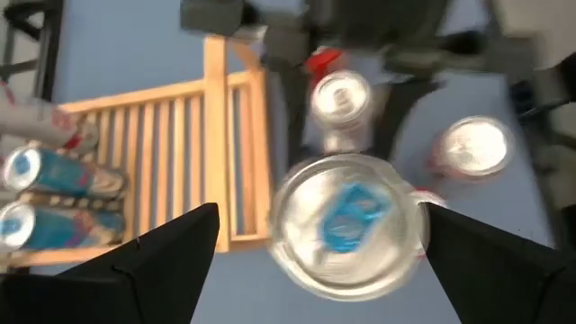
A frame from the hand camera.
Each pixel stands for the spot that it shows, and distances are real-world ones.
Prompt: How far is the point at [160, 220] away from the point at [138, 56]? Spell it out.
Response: Twelve inches.

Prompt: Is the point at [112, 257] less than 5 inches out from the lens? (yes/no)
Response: Yes.

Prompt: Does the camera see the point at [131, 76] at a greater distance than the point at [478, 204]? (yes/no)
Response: Yes.

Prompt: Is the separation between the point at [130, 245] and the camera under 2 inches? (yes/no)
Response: No.

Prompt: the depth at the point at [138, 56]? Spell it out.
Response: Twenty inches.

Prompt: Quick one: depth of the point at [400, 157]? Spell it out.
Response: Sixteen inches.

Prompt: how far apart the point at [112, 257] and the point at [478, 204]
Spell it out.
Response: Seventeen inches.

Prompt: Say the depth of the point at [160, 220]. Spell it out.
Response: Seventeen inches.

